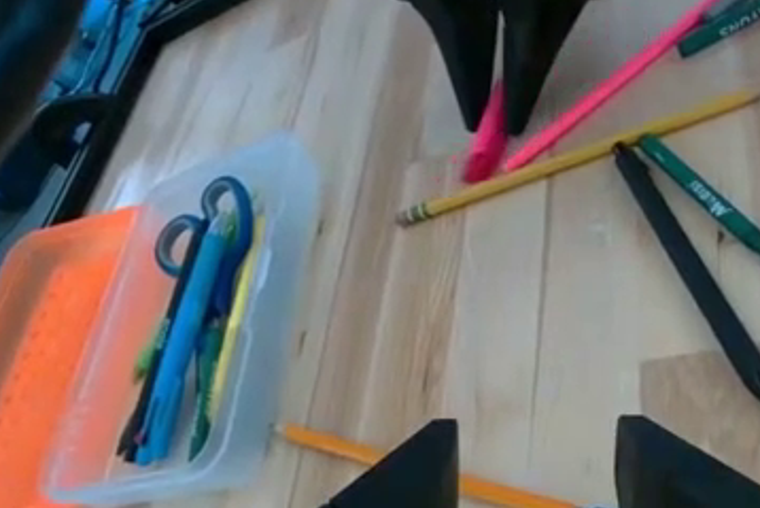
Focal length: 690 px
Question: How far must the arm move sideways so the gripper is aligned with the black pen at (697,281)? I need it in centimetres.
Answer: About 7.2 cm to the right.

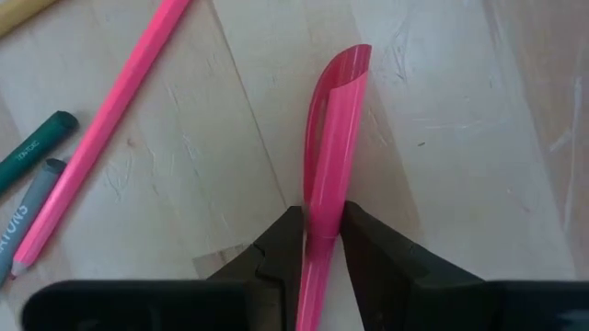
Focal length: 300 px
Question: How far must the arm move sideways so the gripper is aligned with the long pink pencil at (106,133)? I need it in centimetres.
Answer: About 7.5 cm to the left.

